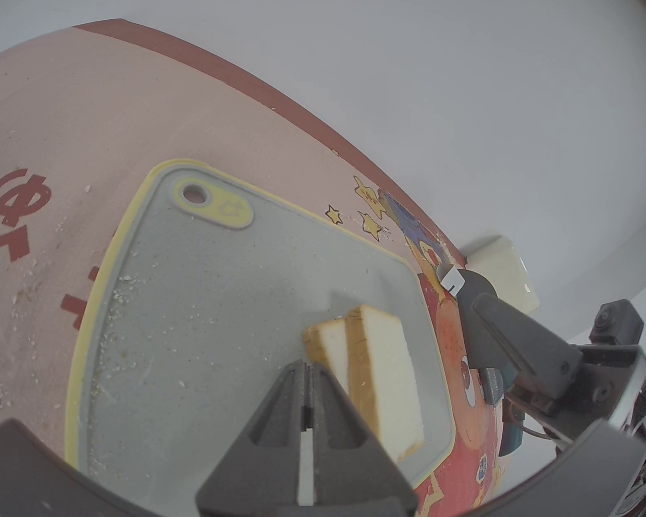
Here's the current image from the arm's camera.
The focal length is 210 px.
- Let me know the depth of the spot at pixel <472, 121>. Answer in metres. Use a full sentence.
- Looking through the camera, the spot at pixel <472, 121> is about 0.383 m away.
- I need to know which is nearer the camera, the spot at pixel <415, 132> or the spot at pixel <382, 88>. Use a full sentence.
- Depth-wise, of the spot at pixel <415, 132> and the spot at pixel <382, 88>, the nearer is the spot at pixel <382, 88>.
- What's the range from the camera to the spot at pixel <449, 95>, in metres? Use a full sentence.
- Along the camera's viewing axis, the spot at pixel <449, 95> is 0.343 m out.
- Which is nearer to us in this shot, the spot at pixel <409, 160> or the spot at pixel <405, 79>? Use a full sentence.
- Weighing the spot at pixel <409, 160> against the spot at pixel <405, 79> for camera distance, the nearer is the spot at pixel <405, 79>.
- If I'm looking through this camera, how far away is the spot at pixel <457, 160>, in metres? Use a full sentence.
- The spot at pixel <457, 160> lies at roughly 0.457 m from the camera.
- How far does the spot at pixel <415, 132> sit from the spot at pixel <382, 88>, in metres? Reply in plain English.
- Straight-line distance, the spot at pixel <382, 88> to the spot at pixel <415, 132>: 0.120 m.
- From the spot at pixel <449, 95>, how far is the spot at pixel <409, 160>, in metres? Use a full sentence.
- The Euclidean distance from the spot at pixel <449, 95> to the spot at pixel <409, 160> measures 0.171 m.
